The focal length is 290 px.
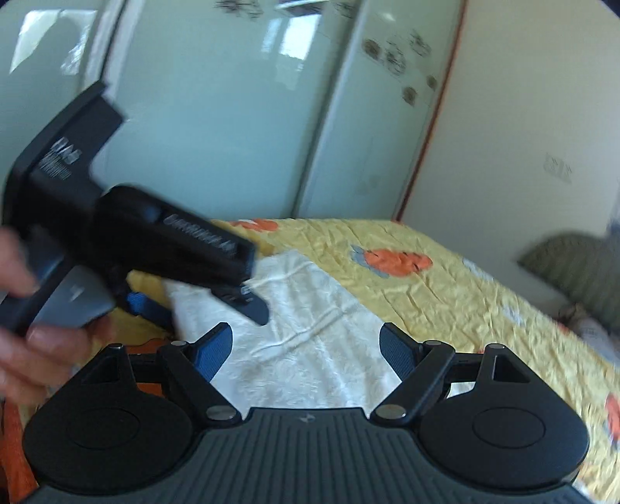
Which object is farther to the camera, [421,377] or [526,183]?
[526,183]

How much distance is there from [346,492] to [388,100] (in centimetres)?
131.3

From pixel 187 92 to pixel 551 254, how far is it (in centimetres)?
156.8

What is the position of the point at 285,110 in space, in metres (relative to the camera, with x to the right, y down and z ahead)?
(-0.068, -0.476, 0.838)

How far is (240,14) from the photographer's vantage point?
1.837ft

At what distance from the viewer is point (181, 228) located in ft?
0.40

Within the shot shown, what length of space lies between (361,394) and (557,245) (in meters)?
1.37

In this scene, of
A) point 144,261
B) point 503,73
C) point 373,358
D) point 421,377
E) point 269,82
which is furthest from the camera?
point 503,73

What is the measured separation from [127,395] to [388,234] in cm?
66.7

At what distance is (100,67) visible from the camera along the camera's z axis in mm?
398

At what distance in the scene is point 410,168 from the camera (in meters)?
1.47

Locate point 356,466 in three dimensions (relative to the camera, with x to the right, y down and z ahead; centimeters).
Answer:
(0.9, 3.6, 4.1)

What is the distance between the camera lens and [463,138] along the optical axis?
1290mm

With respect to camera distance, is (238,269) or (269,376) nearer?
(238,269)

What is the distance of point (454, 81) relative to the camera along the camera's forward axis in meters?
1.24

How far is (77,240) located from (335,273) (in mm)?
345

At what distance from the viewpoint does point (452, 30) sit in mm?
1082

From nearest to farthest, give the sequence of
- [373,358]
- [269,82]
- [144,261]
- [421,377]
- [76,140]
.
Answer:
1. [421,377]
2. [76,140]
3. [144,261]
4. [373,358]
5. [269,82]

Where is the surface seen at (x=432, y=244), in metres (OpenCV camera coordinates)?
(0.339, -0.043, 0.734)

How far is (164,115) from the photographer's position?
0.61 metres

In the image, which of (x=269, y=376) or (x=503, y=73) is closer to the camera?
(x=269, y=376)

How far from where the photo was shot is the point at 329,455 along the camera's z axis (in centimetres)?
4.5

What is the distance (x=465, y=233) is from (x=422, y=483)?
1573 mm
